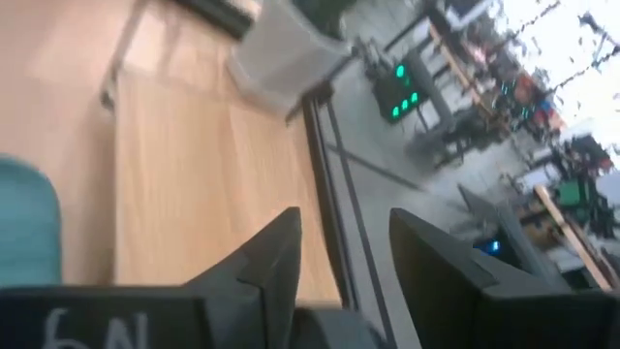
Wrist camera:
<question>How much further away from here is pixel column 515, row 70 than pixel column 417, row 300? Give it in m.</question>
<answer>About 3.08 m.</answer>
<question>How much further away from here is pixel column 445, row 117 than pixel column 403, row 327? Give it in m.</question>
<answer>About 1.27 m.</answer>
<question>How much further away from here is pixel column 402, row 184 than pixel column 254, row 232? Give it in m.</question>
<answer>About 2.46 m.</answer>
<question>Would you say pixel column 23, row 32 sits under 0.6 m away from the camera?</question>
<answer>yes</answer>
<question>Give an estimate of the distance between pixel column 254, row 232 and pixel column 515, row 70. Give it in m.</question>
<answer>About 3.74 m apart.</answer>
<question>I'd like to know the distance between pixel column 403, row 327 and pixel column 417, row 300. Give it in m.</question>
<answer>~1.94 m</answer>
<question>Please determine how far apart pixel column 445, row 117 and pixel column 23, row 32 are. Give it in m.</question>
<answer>Around 3.18 m, point to point.</answer>
